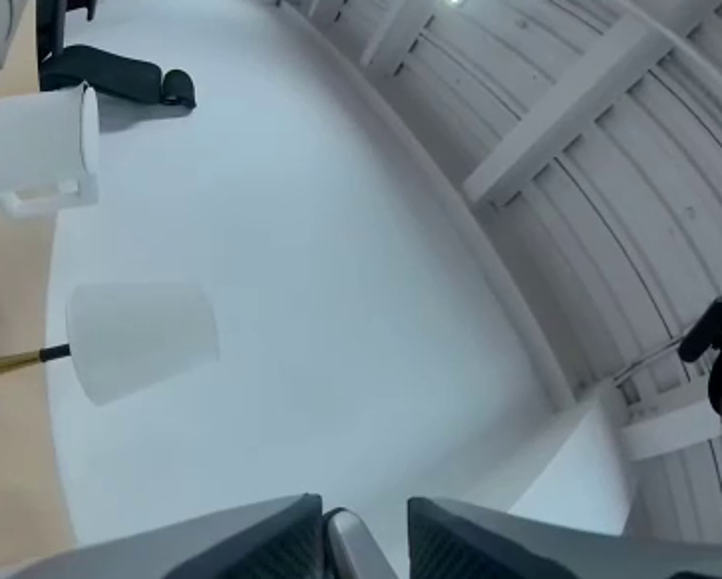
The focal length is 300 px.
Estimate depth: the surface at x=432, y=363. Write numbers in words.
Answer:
one hundred sixteen centimetres
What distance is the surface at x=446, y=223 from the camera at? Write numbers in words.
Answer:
one hundred eighty-seven centimetres
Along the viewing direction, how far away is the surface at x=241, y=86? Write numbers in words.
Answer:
one hundred seventy-seven centimetres
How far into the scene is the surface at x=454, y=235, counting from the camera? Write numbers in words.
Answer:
one hundred eighty-three centimetres
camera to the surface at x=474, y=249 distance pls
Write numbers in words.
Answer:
one hundred seventy-nine centimetres
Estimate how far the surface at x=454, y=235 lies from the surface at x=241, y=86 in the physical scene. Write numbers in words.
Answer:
one hundred sixty-seven centimetres
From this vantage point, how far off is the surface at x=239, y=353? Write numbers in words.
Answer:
eighty-four centimetres
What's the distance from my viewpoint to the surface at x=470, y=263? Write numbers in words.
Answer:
one hundred seventy-four centimetres
